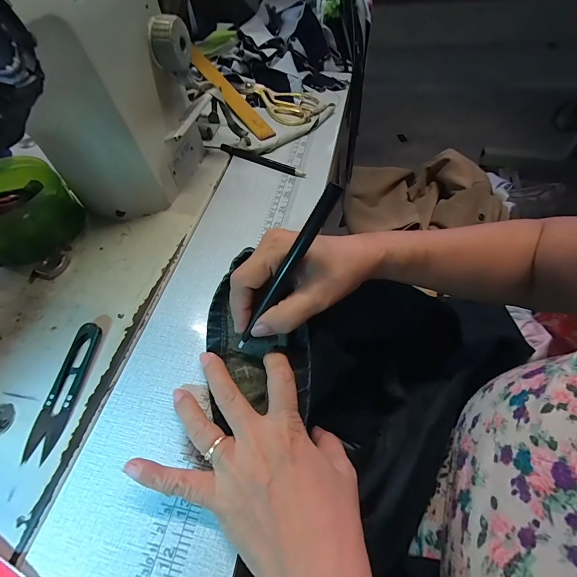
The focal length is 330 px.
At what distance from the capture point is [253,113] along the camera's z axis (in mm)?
467

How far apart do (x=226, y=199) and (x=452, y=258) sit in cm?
24.5

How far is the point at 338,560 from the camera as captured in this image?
0.159 metres

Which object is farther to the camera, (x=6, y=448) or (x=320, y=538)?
(x=6, y=448)

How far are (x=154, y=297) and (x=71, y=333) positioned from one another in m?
0.073

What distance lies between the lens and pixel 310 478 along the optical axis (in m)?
0.186

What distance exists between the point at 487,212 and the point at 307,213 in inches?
26.36

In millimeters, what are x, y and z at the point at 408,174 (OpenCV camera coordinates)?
(341, -324, 926)

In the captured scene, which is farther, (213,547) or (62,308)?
(62,308)

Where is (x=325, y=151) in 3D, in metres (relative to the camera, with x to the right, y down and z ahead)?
(0.047, -0.175, 0.417)

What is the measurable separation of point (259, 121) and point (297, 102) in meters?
0.070

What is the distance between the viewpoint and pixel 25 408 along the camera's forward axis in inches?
9.65

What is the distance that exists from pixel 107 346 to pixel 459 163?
843 millimetres

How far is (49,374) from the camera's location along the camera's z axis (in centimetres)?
25.8

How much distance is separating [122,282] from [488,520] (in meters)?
0.328

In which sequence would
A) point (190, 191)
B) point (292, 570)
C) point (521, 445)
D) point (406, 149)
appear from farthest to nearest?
1. point (406, 149)
2. point (190, 191)
3. point (521, 445)
4. point (292, 570)

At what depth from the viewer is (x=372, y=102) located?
1.813m

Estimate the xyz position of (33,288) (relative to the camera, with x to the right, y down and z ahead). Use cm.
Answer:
(-24.2, 0.0, 31.0)

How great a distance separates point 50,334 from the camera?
0.280 m

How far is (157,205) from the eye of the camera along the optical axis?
360 millimetres

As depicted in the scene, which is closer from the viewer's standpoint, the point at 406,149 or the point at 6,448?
the point at 6,448

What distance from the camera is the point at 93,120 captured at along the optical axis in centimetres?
26.9

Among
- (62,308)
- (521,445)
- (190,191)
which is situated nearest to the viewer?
(521,445)
